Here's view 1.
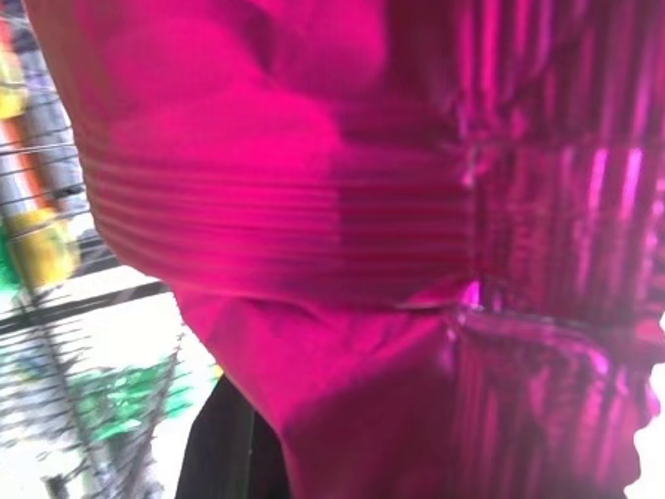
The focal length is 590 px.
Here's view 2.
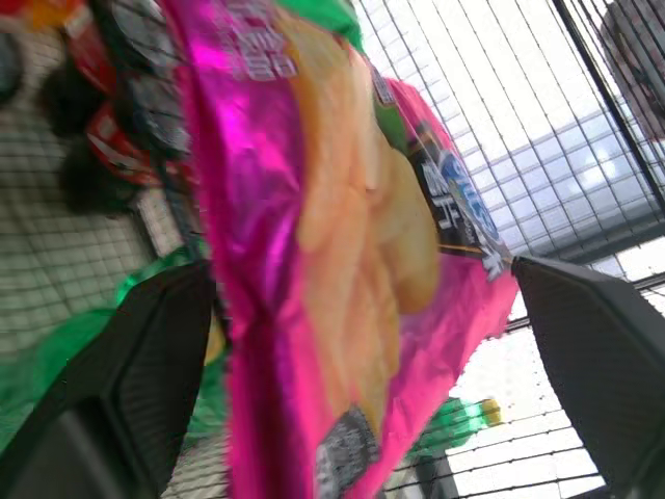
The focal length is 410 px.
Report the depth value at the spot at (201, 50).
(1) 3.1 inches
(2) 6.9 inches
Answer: (1) 3.1 inches
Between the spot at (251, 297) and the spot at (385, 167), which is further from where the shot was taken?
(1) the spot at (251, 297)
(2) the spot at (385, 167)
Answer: (2) the spot at (385, 167)
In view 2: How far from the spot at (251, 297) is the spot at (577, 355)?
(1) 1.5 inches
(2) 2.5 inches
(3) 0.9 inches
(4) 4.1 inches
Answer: (2) 2.5 inches
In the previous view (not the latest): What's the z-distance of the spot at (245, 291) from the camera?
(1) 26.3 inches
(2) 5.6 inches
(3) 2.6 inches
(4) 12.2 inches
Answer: (3) 2.6 inches
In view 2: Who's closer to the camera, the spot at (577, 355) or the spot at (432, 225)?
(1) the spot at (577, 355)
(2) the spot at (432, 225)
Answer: (1) the spot at (577, 355)
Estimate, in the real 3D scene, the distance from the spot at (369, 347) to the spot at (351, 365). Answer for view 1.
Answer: 0.1 inches.
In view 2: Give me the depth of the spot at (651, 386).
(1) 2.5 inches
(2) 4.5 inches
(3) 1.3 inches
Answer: (1) 2.5 inches
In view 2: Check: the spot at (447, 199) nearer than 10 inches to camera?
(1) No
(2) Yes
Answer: (2) Yes
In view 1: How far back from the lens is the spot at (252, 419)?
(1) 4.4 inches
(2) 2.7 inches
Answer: (2) 2.7 inches
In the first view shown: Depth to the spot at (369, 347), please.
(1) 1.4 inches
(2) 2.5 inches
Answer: (2) 2.5 inches
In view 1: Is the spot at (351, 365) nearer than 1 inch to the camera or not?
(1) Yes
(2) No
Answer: (2) No
